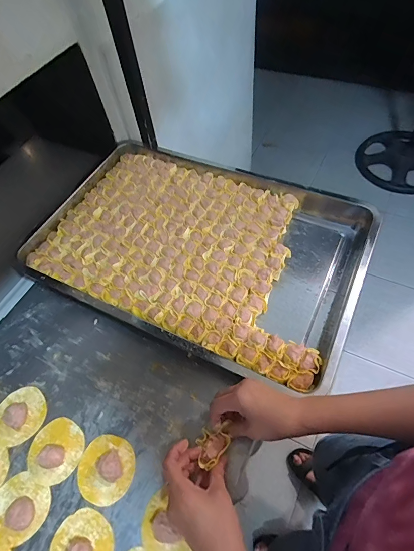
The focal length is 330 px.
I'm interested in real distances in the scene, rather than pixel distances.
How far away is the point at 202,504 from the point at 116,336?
29.0 centimetres

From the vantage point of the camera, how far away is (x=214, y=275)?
0.566 meters

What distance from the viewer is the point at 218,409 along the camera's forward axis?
1.368ft

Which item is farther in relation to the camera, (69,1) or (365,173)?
(365,173)

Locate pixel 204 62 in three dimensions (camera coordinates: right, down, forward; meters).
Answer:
(-0.007, -0.676, 1.051)

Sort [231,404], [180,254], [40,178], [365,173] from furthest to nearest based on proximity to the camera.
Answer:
[365,173], [40,178], [180,254], [231,404]

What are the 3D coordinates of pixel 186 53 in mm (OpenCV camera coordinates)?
(-60, -637, 949)

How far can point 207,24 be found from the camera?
99.2 centimetres

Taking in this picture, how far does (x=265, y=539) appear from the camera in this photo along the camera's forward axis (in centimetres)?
101.2

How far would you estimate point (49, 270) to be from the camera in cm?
59.9

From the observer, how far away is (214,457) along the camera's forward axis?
16.20 inches

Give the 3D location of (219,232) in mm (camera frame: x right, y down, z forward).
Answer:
(23, -80, 618)

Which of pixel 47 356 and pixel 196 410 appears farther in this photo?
pixel 47 356

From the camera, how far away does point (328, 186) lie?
193.0cm

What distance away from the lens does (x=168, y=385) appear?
0.509 m

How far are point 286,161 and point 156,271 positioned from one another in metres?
1.600

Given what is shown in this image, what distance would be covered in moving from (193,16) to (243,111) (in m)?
0.478

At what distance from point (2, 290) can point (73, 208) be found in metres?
0.211

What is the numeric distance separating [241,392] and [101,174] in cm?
56.9

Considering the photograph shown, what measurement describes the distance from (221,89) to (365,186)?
1108 mm

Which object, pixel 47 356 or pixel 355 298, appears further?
pixel 47 356

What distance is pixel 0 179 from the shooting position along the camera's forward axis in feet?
2.506

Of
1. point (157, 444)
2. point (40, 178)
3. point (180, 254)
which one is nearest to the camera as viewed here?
point (157, 444)
